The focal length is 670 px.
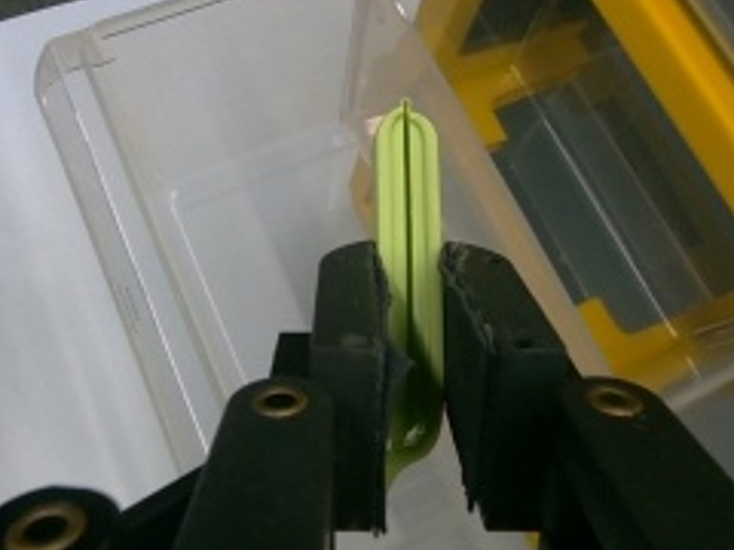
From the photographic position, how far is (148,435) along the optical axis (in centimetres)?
29.5

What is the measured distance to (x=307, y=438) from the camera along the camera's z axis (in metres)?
0.064

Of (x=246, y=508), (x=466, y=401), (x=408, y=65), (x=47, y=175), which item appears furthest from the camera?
(x=47, y=175)

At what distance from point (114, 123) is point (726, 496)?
0.119m

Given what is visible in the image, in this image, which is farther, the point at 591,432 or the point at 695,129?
the point at 695,129

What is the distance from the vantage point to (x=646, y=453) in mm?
63

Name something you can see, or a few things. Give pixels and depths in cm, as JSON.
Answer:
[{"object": "open drawer", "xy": [212, 184], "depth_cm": 21.6}]

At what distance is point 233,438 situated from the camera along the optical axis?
0.064 meters

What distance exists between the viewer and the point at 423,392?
0.090 m

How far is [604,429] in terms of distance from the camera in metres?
0.066

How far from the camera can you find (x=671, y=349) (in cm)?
21.1

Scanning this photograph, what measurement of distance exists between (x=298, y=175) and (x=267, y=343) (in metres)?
0.108

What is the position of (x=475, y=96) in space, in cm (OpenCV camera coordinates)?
(3.9, -6.5, 24.0)

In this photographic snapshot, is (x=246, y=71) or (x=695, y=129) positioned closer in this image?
(x=695, y=129)

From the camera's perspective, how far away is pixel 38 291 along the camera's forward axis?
307 mm

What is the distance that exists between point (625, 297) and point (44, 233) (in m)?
0.260

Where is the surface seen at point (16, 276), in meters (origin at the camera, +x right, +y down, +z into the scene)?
(-0.164, 0.001, 0.307)
